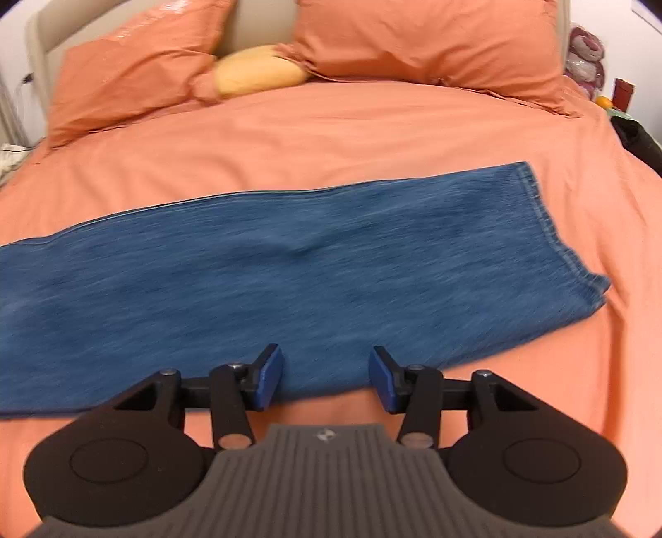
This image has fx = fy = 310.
Q1. Depth of the double-stitched hem at <550, 232> from the viewer? A rough figure will do. Say it as you would aloud.
A1. two hundred forty-seven millimetres

Q2. Measure the straight-line distance from the orange duvet at <331, 137> to the double-stitched hem at <550, 232>. A rough figure will do. Say it as you would aloud.
A2. two hundred eighty-six millimetres

Q3. How far off is the yellow cushion at <257, 75> from the spot at <432, 354>? A rough figure will do. Say it as you would aloud.
A3. six hundred ten millimetres

Q4. Where along the depth axis is the spot at <445, 245>, counting from the camera? A rough figure will do. Say it as you would aloud.
A4. two hundred forty-five millimetres

Q5. If you measured from the camera, how much farther would the orange duvet at <331, 137> be than the spot at <90, 249>? A rough figure will do. Say it as you would aloud.
A5. ninety-one millimetres

Q6. Is the yellow cushion at <257, 75> out past 280 millimetres from the camera?
A6. yep

Q7. In three-dimensional space, how far apart are the spot at <567, 242> and the spot at <295, 154>? A rough figure will do. Say it as you would aloud.
A7. three hundred twenty millimetres

Q8. i need the depth for the spot at <567, 242>
A rough figure will do. Say it as you would aloud.
A8. two hundred forty-one millimetres

